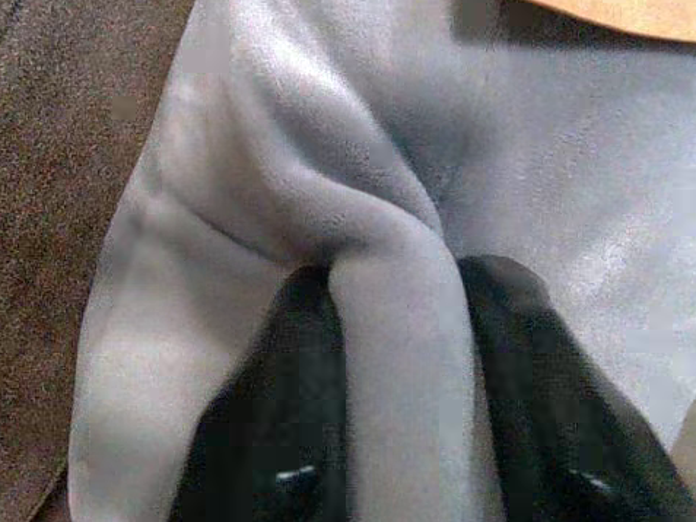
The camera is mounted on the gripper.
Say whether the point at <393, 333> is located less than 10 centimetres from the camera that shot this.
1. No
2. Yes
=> 2. Yes
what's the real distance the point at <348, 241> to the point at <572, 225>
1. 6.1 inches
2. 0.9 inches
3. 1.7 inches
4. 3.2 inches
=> 3. 1.7 inches
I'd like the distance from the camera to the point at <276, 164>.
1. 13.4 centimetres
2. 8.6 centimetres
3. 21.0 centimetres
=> 2. 8.6 centimetres
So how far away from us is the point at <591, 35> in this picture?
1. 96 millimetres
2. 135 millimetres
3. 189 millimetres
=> 1. 96 millimetres
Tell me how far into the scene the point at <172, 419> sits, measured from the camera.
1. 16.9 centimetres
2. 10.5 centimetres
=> 2. 10.5 centimetres
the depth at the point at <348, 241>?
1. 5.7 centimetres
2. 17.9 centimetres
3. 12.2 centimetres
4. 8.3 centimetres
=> 4. 8.3 centimetres
